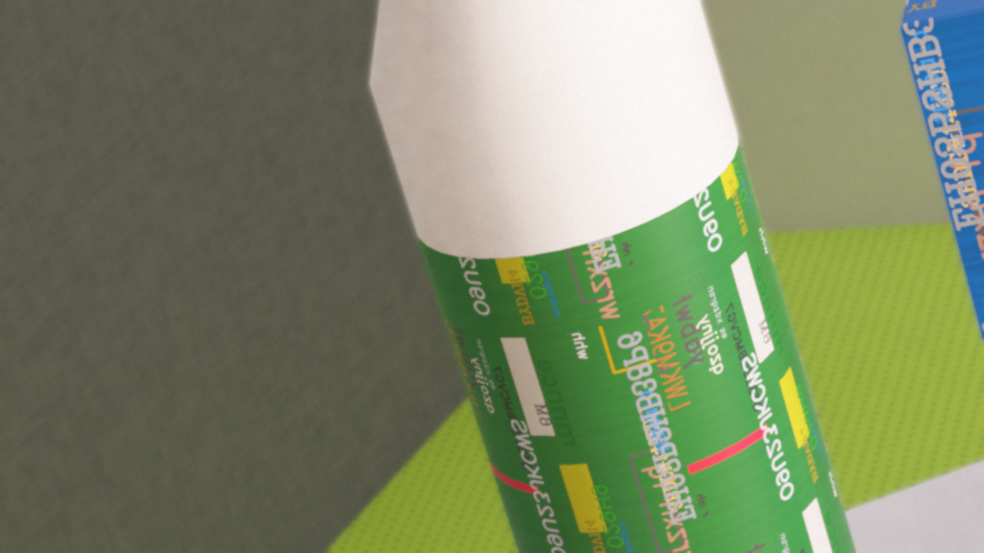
(1) how far away is the surface at (808, 405) from the camera in this shot
Give it in cm. No need to be exact.
Solution: 97 cm
(2) between the surface at (709, 27) and the surface at (779, 468) which is further from camera
Solution: the surface at (709, 27)
(3) Between the surface at (831, 115) and the surface at (591, 475), which is further from where the shot was taken?
Solution: the surface at (831, 115)
(4) Say which is more distant from the camera: the surface at (586, 543) or the surface at (158, 471).
Solution: the surface at (158, 471)
